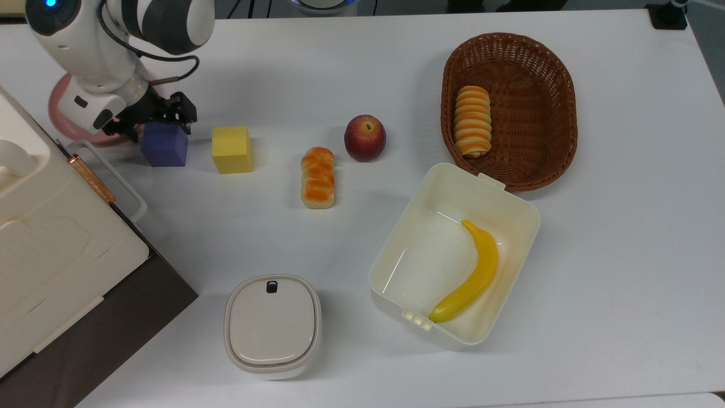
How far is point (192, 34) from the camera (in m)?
0.64
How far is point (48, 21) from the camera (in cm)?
57.0
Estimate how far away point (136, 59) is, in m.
0.70
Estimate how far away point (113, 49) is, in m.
0.64
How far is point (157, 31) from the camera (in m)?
0.63
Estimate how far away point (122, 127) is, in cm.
84.3
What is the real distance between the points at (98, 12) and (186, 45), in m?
0.10
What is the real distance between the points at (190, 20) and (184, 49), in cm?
4.6
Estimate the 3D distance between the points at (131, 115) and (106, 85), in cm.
9.2
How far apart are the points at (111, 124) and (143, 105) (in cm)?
13.1
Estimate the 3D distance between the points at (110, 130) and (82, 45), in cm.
26.7
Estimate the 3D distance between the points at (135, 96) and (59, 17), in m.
0.16
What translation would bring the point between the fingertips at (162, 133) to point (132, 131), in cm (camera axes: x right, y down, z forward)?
-4.4, -0.1, -1.9
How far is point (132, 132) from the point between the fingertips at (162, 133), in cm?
4.9
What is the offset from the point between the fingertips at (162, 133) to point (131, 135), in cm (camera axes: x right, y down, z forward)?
-4.1, 0.7, -3.0
